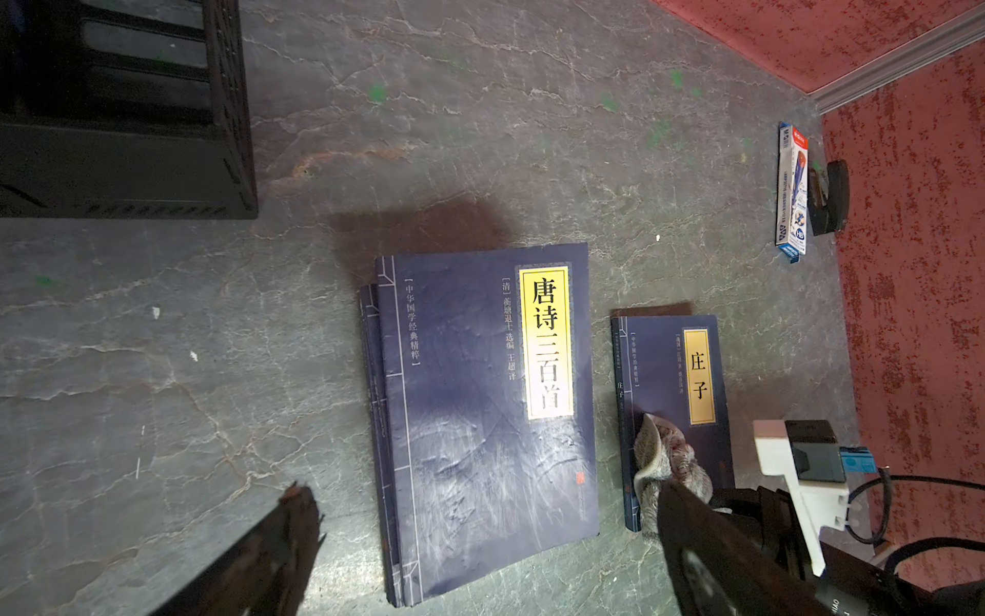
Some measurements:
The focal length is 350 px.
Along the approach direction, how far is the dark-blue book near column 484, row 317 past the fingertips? 0.127 m
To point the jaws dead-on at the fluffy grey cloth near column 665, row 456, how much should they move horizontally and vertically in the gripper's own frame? 0.151 m to the right, 0.154 m down
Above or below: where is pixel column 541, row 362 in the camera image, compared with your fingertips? above
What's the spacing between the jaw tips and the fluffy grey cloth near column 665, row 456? 0.262 m
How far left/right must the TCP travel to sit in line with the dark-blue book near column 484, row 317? 0.003 m to the left
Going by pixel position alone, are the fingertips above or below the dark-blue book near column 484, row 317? below
